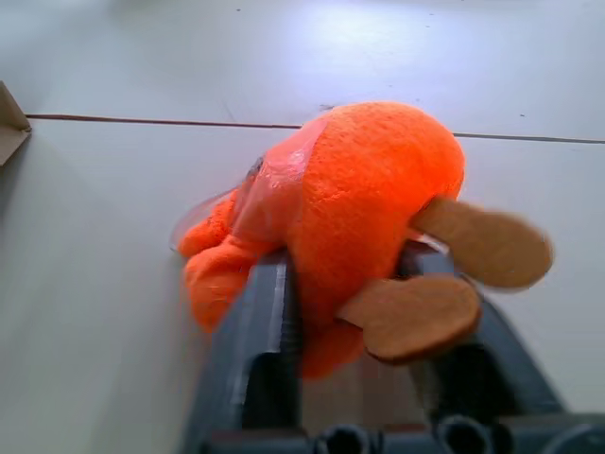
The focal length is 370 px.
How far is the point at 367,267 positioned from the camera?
0.077 meters

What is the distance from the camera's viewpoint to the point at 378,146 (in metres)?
0.086

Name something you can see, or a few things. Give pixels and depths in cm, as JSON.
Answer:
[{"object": "orange plush toy", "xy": [378, 169], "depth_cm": 8.3}]

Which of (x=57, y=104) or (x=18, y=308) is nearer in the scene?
(x=18, y=308)

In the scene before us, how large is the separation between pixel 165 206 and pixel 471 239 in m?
0.103

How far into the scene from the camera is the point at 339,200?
0.078 m

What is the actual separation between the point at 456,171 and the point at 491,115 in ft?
0.313

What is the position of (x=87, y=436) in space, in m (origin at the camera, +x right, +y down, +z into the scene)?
(-0.052, 0.052, 0.091)

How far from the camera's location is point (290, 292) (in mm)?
73

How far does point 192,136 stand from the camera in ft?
0.515

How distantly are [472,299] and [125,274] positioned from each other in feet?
0.332

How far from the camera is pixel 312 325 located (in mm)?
81

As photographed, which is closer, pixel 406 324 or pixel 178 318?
pixel 406 324

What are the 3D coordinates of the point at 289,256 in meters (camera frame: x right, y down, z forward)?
(-0.002, 0.007, 0.083)

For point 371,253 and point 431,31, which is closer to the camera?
point 371,253

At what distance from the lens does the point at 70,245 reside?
0.408ft

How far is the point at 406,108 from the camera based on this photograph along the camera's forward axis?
0.319 ft

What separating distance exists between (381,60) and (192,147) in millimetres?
113
